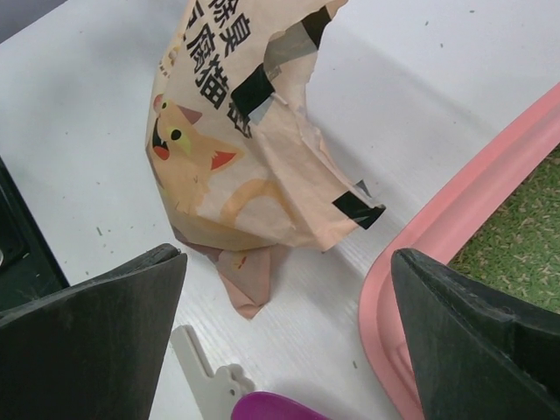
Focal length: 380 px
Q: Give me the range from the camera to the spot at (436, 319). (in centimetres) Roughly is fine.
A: 10
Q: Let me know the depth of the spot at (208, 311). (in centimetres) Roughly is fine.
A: 35
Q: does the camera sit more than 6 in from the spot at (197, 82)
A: Yes.
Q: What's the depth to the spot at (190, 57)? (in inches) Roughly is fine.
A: 10
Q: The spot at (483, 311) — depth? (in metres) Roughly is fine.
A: 0.08
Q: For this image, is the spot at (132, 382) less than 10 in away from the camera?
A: Yes.
